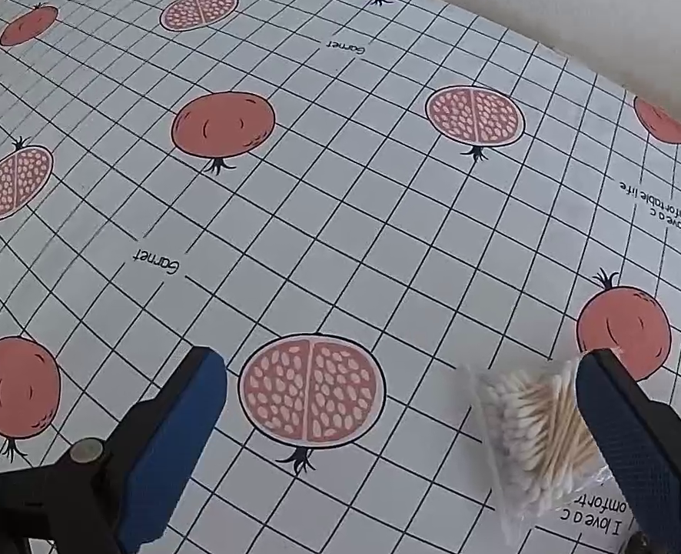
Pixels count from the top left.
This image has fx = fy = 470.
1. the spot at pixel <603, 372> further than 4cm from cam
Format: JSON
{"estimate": true}
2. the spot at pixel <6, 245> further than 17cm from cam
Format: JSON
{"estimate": true}
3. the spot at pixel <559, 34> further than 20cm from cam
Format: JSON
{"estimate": true}
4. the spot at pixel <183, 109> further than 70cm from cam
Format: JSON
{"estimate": false}
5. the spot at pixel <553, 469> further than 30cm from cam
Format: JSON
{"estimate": false}
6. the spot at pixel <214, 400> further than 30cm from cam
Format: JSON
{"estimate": false}
